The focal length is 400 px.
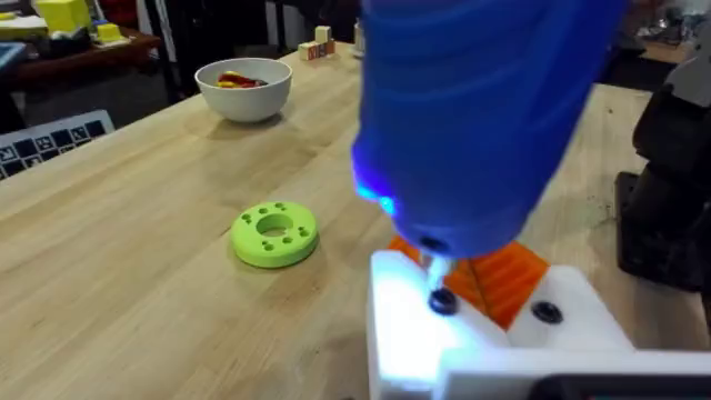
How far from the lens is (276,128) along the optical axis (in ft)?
2.13

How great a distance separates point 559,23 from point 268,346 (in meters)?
0.32

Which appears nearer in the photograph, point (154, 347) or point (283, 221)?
point (154, 347)

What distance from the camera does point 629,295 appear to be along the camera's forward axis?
0.38m

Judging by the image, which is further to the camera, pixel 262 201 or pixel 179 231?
pixel 262 201

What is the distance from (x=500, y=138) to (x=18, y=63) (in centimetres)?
153.9

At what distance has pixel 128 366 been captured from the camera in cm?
31.0

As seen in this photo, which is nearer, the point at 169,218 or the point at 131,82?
the point at 169,218

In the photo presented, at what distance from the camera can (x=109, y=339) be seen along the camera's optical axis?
329mm

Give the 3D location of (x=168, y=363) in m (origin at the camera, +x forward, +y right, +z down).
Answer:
(0.312, -0.142, 0.123)

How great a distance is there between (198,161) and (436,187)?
53.7 centimetres

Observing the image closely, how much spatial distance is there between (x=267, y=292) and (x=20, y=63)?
4.267 feet

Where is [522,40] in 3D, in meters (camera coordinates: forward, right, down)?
(0.061, 0.026, -0.025)

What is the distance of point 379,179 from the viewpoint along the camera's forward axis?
0.09 m

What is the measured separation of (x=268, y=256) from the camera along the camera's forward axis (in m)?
0.38

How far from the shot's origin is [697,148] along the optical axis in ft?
1.17

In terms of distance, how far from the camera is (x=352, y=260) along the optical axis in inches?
16.00

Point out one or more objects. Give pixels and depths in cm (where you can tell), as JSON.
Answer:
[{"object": "holder", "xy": [274, 232], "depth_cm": 43.4}, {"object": "white bowl", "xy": [242, 86]}, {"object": "screwdriver", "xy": [478, 122], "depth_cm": 6.8}, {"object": "dark screw", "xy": [442, 300]}]
